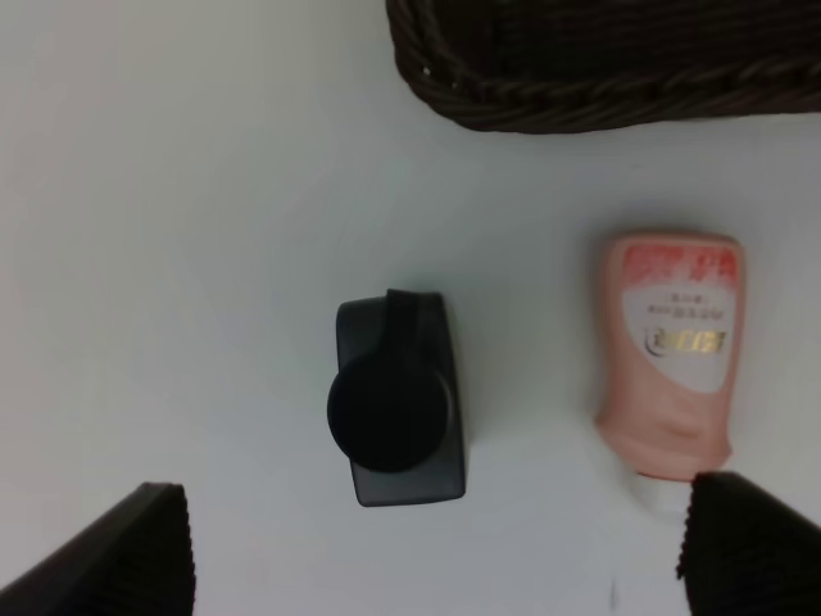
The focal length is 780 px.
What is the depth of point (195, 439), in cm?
34.1
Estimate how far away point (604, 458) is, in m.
0.326
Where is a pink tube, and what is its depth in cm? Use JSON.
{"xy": [670, 348], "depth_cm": 29.4}
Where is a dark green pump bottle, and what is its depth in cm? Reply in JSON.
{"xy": [398, 403], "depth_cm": 19.8}
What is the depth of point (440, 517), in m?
0.332
